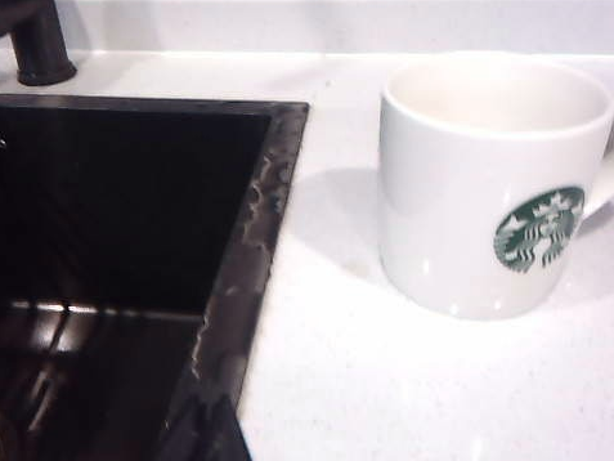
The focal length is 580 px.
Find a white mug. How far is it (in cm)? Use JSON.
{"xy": [505, 147], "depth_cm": 20.0}
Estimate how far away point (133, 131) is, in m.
0.45
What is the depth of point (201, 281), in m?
0.51
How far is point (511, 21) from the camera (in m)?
0.49
